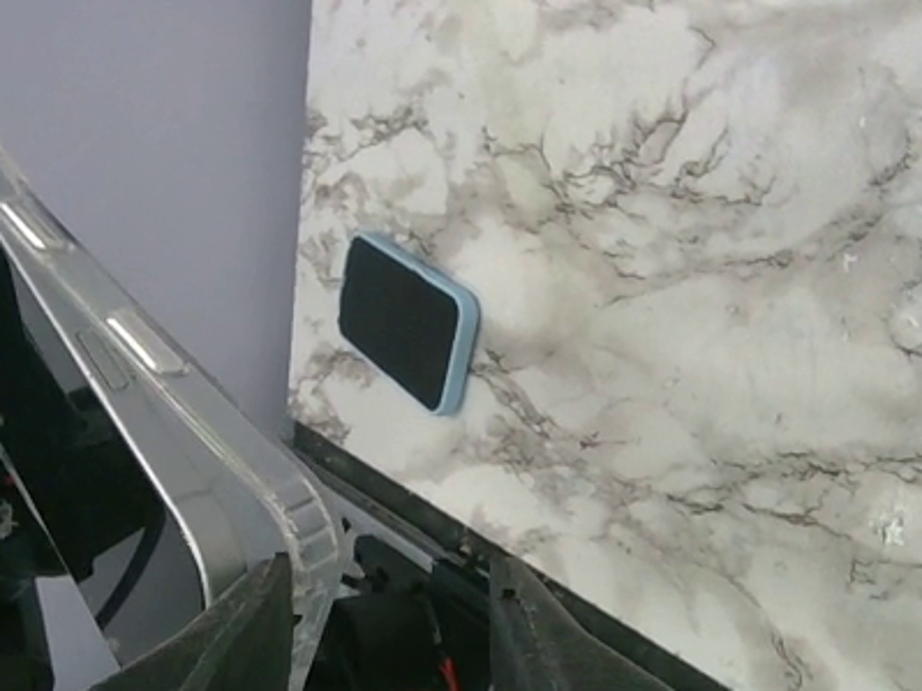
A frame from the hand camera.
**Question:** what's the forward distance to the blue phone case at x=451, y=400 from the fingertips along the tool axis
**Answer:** 28.1 cm

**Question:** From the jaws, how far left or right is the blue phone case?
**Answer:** 2.0 cm to the right

